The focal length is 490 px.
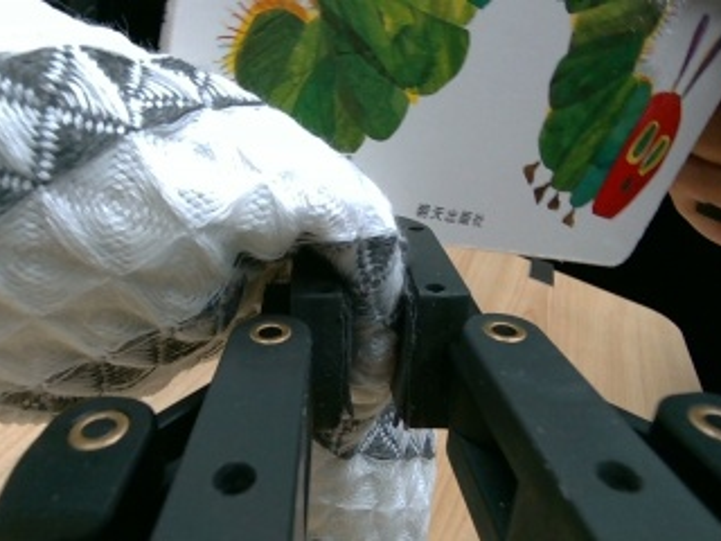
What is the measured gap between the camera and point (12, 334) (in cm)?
6.5

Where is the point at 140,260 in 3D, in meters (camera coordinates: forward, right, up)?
(0.065, -0.030, 0.001)

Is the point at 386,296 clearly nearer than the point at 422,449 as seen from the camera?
Yes

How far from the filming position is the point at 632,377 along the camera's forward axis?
33.3 centimetres

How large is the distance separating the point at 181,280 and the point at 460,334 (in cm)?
4.4

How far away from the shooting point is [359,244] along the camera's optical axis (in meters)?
0.08

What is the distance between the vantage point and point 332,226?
75mm

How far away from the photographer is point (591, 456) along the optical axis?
0.05m

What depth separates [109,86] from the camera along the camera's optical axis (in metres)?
0.06

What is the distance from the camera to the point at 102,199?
2.44 inches

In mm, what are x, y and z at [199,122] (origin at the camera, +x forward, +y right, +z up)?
(68, -23, 21)

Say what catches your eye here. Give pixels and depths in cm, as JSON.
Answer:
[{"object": "cloth", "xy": [75, 226], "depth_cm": 6.1}]

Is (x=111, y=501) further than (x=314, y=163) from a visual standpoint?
No

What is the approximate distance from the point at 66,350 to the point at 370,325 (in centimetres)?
4.9

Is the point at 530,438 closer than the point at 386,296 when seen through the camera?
Yes

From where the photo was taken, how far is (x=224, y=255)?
7.2cm

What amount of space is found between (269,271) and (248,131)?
0.03 meters

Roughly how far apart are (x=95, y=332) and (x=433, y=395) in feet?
0.18
